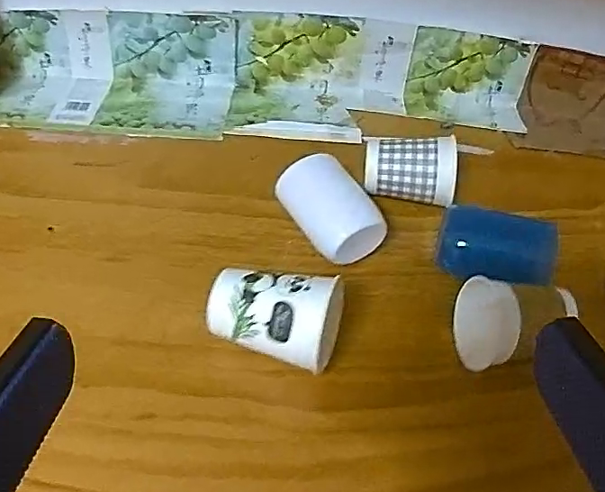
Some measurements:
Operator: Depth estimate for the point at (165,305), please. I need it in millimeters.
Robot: 436 millimeters
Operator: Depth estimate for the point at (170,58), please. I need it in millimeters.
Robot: 621 millimeters
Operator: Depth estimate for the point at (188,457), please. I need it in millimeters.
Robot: 354 millimeters
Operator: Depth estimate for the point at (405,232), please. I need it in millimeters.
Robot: 512 millimeters
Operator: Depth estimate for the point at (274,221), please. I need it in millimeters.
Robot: 508 millimeters
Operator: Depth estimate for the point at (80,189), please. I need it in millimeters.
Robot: 513 millimeters
